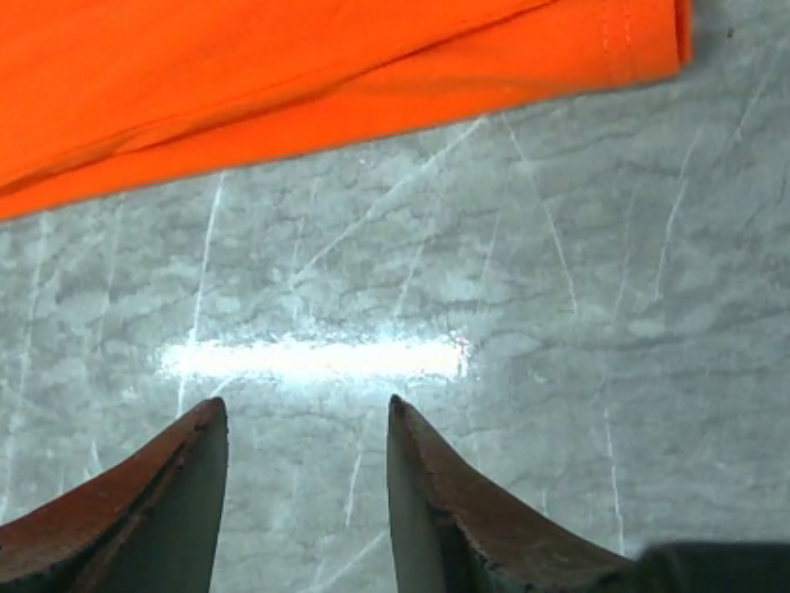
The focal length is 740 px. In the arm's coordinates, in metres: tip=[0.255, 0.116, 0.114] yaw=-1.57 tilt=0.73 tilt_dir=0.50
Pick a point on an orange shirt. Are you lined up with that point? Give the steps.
Orange shirt: pixel (184, 49)
Spot straight below the gripper: (441, 310)
Offset right in the picture ≈ -0.089 m
Offset up in the picture ≈ 0.084 m
Picture right, in the arm's axes = (cos(yaw), sin(yaw)) = (cos(-1.57), sin(-1.57)) = (0.001, -1.000)
Picture up, in the arm's axes = (-sin(yaw), cos(yaw)) = (1.000, 0.001)
Move = offset right * picture right + offset up * picture up = -0.089 * (0.001, -1.000) + 0.084 * (1.000, 0.001) = (0.084, 0.089) m
Target = tip + move = (0.255, 0.116) + (0.084, 0.089) = (0.339, 0.205) m
Distance to move = sqrt(0.084^2 + 0.089^2) = 0.122 m
Lined up (within 0.02 m)? 0.122 >= 0.02, so no
